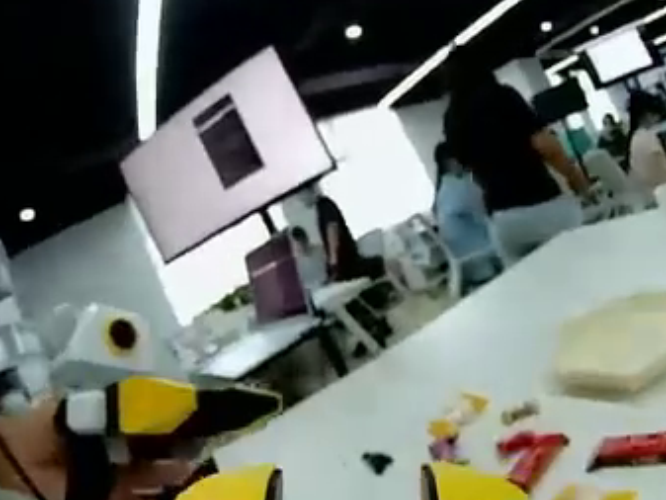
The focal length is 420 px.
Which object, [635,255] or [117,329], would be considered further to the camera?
[635,255]

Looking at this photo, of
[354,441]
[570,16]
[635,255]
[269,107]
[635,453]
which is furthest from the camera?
[570,16]

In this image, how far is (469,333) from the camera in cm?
76.6

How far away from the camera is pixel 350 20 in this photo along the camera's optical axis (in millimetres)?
3333

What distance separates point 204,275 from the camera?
14.811 feet

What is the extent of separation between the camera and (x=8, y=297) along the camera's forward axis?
2.562 meters

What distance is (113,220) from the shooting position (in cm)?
435.7

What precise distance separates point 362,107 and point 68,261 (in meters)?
4.296

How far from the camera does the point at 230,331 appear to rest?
275.2cm

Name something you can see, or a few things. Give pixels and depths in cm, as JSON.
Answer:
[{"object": "container", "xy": [629, 344], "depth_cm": 40.9}, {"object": "red bar", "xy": [641, 447], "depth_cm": 24.4}]

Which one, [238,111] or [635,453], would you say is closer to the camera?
[635,453]

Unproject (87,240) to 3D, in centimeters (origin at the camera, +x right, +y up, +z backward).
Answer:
(-280.0, 14.5, -419.9)

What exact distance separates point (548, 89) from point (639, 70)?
1.393 meters

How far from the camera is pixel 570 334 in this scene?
1.605 feet

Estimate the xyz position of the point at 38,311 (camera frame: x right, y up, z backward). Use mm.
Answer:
(-3278, -625, -3772)

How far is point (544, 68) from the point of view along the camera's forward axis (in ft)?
16.287

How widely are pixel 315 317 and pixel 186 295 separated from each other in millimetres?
3751

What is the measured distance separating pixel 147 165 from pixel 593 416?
118.3 cm
